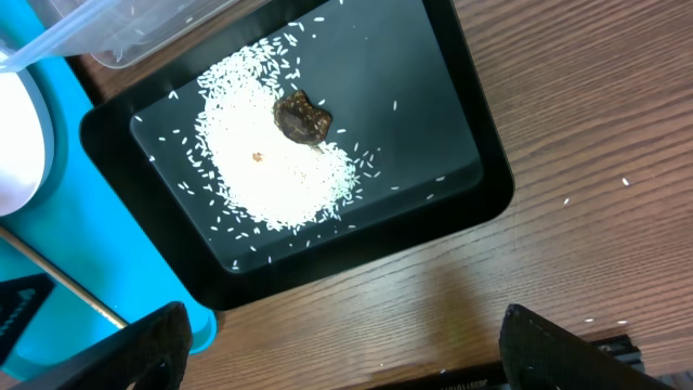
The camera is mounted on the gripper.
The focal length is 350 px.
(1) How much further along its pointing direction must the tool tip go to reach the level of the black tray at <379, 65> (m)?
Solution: 0.192 m
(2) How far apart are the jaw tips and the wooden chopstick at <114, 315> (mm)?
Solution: 381 mm
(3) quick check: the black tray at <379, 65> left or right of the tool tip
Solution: right
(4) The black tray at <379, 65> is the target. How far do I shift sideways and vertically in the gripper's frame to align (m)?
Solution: 0.024 m right / 0.050 m up
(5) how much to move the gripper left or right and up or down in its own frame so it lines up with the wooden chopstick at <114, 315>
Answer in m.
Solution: 0.246 m left / 0.202 m down
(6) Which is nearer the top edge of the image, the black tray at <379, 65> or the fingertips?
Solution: the black tray at <379, 65>
